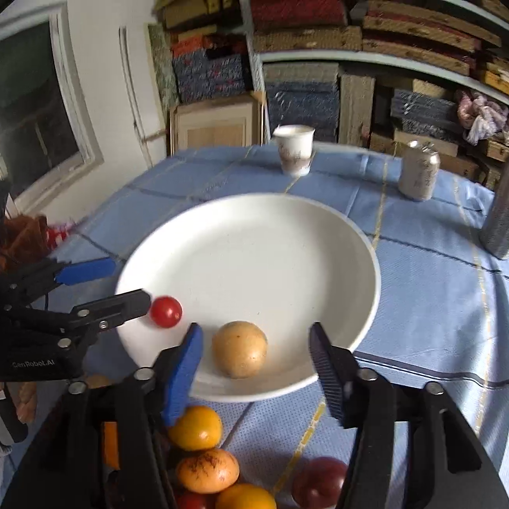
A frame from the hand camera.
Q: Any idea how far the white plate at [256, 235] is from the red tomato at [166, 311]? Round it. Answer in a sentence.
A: It comes to 6 inches.
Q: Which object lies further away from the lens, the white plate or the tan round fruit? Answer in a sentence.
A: The white plate is further.
